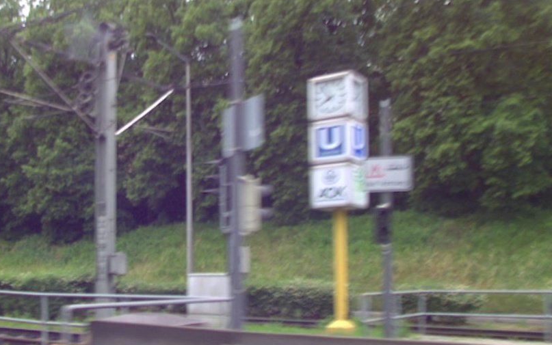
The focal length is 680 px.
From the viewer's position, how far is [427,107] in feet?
98.9

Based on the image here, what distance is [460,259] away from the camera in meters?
27.5

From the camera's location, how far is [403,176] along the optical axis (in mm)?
11927

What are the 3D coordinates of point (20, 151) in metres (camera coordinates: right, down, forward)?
(-15.13, -1.37, 39.21)

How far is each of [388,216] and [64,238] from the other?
59.4 ft

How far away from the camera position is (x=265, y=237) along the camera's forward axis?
3218cm

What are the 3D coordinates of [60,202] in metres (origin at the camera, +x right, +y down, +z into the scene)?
(-11.97, 1.52, 36.93)

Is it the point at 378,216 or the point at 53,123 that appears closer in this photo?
the point at 378,216

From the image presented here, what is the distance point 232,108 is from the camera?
27.0 feet

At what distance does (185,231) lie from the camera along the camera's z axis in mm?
34990

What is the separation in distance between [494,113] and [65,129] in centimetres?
2251

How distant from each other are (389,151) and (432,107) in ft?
62.2

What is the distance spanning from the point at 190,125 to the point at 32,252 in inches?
523

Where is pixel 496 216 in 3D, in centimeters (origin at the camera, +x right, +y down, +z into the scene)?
(873, 185, 3011)

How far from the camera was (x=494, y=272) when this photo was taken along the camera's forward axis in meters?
26.2

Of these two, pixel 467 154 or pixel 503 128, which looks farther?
pixel 467 154

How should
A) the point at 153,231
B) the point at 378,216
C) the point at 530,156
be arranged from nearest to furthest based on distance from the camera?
the point at 530,156 < the point at 378,216 < the point at 153,231

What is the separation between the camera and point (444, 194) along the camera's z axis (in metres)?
31.0

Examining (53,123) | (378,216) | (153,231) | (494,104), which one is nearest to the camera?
(494,104)

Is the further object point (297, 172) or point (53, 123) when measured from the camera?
point (53, 123)

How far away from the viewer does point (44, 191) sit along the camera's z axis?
37107 millimetres

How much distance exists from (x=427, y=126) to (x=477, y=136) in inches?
76.7

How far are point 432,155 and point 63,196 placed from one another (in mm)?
19412
